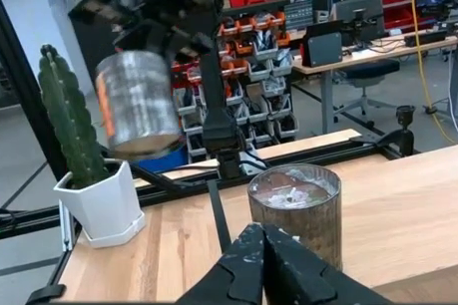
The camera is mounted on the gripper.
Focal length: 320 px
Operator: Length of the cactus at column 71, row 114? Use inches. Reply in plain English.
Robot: The physical length of the cactus at column 71, row 114 comes to roughly 10 in.
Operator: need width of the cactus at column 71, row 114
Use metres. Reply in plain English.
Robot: The physical width of the cactus at column 71, row 114 comes out to 0.07 m.
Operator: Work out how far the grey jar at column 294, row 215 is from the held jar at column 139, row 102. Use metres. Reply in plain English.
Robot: Straight-line distance, the grey jar at column 294, row 215 to the held jar at column 139, row 102: 0.17 m.
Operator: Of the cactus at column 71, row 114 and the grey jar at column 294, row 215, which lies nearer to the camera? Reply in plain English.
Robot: The nearer to the camera, of the cactus at column 71, row 114 and the grey jar at column 294, row 215, is the grey jar.
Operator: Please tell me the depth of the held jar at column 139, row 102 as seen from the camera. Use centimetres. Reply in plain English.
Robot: From the viewpoint of this photo, the held jar at column 139, row 102 is 30 cm away.
